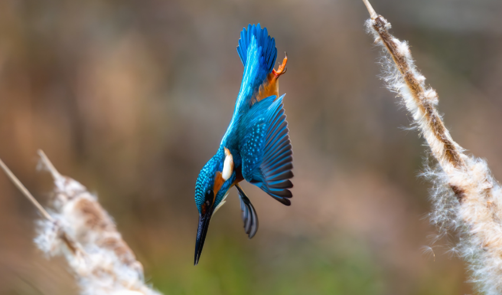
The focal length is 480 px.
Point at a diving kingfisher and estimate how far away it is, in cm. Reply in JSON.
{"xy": [249, 138], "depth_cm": 31.8}
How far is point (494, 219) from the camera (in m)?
0.33
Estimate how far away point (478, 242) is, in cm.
32.0
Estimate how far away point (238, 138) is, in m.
0.33
